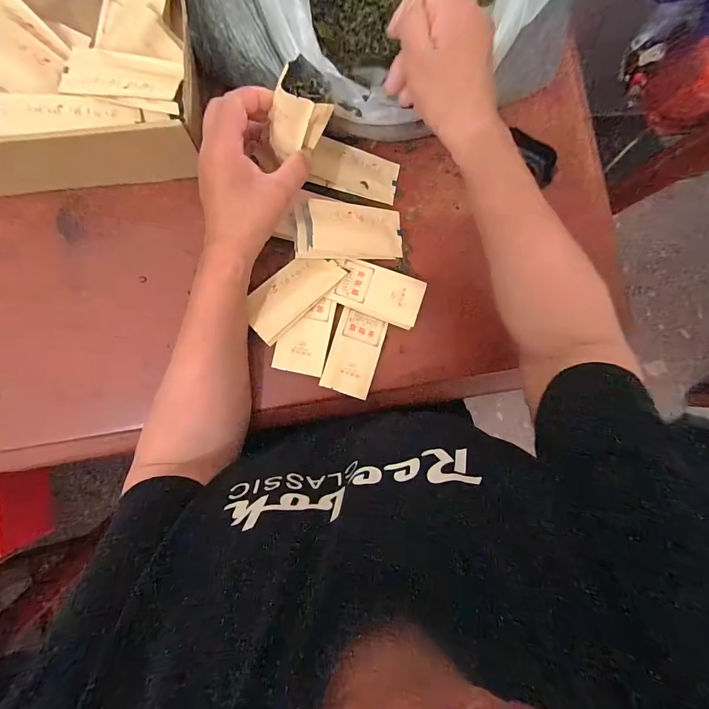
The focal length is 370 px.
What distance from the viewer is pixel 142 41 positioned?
1.184 ft

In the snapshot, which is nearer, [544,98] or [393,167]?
[393,167]

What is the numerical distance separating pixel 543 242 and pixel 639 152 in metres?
0.62

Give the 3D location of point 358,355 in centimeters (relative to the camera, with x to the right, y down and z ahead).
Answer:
(0.4, 0.1, 39.5)

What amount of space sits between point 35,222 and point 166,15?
9.76 inches

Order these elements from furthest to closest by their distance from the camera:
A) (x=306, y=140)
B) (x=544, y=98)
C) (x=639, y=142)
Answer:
(x=639, y=142) > (x=544, y=98) > (x=306, y=140)

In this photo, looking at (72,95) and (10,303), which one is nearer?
(72,95)

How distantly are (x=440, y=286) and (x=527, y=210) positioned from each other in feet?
0.40

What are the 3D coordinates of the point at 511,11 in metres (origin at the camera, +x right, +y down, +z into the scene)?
(0.139, -0.303, 0.329)

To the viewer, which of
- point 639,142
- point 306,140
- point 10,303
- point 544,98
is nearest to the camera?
point 306,140

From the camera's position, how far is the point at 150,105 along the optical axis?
34.2 cm

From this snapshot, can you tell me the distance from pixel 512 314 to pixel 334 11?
1.138 feet

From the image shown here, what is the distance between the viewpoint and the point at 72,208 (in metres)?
0.40

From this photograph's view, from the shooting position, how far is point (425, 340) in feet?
1.35

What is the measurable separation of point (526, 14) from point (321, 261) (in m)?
0.28

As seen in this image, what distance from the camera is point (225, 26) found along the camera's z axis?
0.34 meters

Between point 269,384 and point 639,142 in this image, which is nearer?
point 269,384

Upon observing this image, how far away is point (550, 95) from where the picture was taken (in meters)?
0.46

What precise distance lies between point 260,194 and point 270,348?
6.01 inches

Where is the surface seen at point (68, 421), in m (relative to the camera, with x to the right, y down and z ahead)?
(-0.296, 0.069, 0.385)

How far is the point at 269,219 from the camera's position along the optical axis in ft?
1.03

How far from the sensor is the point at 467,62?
27.2 centimetres

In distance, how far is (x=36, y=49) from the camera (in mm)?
334
